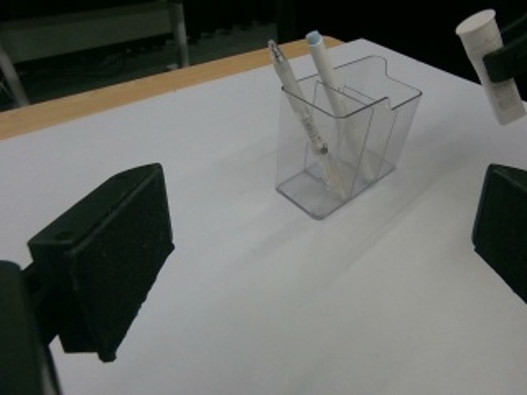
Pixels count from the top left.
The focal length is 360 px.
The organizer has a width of 0.147 metres.
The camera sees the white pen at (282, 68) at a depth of 0.263 metres.
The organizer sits 0.284 metres from the camera.
